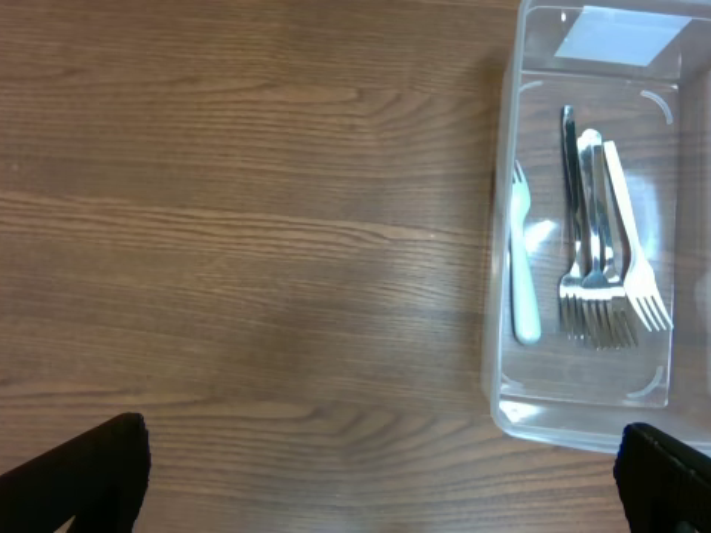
How far does the white fork at x=645, y=301 sit to either side of the jaws? Answer in a sentence.
Answer: That's 220 millimeters right.
